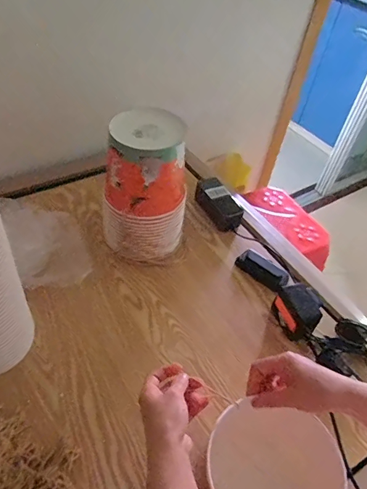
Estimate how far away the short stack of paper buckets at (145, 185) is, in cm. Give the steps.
Opposite edges: (145, 107), (144, 261)
Physical span ≈ 29.4 cm
Apparent span = √((145 − 144)² + (261 − 107)²) = 154 px
Focal length ≈ 400 px
Distance = focal length × physical span / apparent span = 400 × 29.4 / 154 = 76.4 cm
